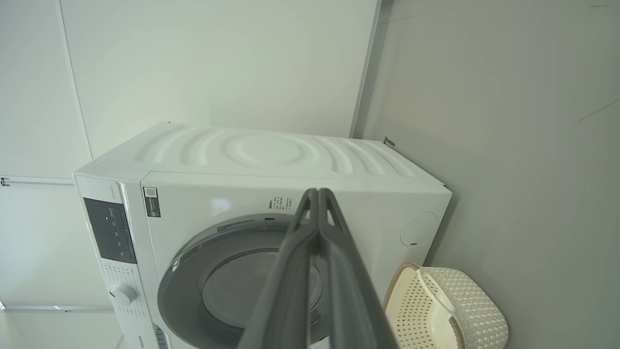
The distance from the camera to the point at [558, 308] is 337 mm.
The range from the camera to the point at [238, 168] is 519 mm.
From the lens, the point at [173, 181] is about 432 mm away.
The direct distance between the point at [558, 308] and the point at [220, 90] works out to 1086 mm.
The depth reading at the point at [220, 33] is 833 mm.
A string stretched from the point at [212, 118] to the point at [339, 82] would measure 528 mm.
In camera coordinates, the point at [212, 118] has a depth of 944 mm.
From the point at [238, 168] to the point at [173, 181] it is 133 mm.
